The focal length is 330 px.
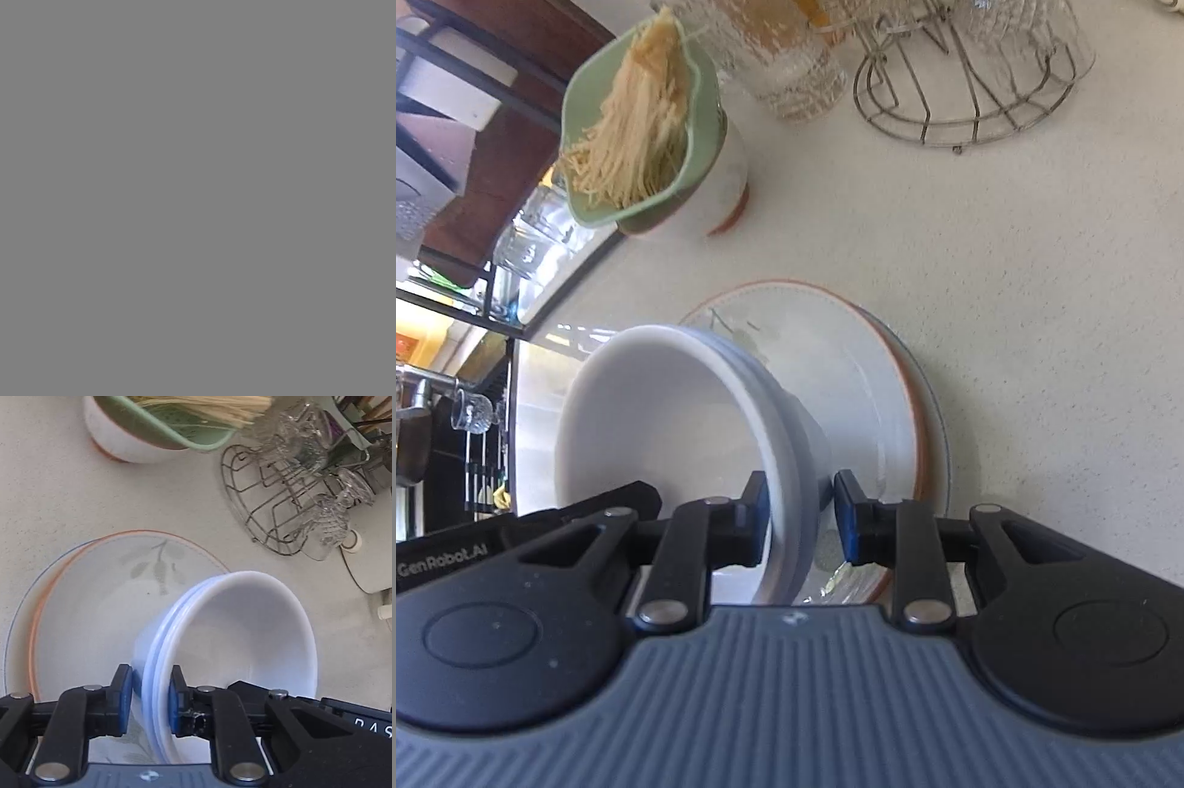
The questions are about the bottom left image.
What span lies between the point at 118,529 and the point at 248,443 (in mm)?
271

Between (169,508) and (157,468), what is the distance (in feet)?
0.16

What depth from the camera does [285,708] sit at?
0.09 m

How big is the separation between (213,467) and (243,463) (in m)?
0.06

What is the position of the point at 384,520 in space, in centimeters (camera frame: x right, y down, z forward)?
(32.0, -11.9, 48.2)

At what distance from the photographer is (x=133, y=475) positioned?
307mm

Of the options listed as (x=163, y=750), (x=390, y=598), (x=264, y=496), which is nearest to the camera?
(x=163, y=750)

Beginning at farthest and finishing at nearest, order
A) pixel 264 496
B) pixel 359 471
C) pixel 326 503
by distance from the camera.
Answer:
pixel 359 471 > pixel 264 496 > pixel 326 503

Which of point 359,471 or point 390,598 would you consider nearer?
point 390,598

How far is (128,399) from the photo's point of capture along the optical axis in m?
0.21

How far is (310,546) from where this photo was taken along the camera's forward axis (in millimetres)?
485

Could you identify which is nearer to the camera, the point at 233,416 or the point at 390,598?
the point at 233,416

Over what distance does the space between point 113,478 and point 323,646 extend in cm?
34.5

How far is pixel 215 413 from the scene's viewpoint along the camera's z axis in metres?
0.24

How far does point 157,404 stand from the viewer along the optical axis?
234mm

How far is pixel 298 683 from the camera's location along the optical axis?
7.77 inches

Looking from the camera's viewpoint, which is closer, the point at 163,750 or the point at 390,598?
the point at 163,750

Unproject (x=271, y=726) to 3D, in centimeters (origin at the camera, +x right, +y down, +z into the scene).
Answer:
(2.4, 4.0, 9.1)

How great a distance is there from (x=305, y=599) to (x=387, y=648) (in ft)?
1.11

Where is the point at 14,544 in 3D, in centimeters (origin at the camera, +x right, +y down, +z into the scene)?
(-13.3, -3.6, 21.8)

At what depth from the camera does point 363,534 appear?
515 millimetres

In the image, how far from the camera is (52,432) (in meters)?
0.26

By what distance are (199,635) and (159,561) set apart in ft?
0.25
